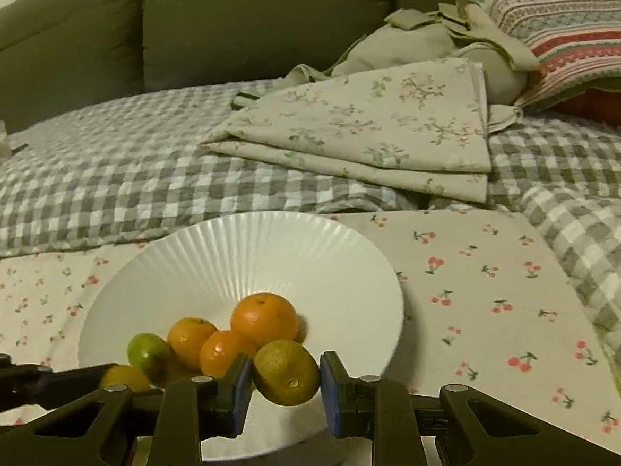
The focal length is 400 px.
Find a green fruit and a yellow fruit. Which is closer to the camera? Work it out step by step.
Green fruit: at (150, 353), depth ≈ 22.2 cm
Yellow fruit: at (286, 372), depth ≈ 12.7 cm
Compare the depths: 12.7 < 22.2
Answer: yellow fruit
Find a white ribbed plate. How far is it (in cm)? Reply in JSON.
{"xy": [339, 281], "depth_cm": 26.9}
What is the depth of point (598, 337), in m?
0.190
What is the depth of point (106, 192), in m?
0.402
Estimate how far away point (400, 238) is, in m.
0.311
